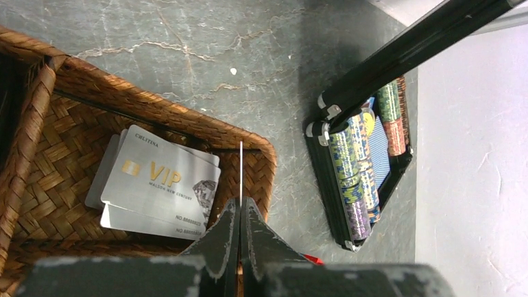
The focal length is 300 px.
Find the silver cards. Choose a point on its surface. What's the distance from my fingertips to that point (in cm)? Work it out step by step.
Where the fingertips would meet: pixel (240, 202), depth ≈ 14.9 cm
Silver cards: pixel (155, 185), depth ≈ 20.8 cm
Forward = object depth - fingertip depth = 20.8 - 14.9 = 5.9 cm
Right of the fingertips ≈ -6.1 cm
Down from the fingertips ≈ -0.5 cm
Distance = √(forward² + right² + down²) = √(5.9² + (-6.1)² + (-0.5)²) = 8.5 cm
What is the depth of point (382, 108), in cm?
50.3
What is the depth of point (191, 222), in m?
0.232
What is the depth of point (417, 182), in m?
0.781
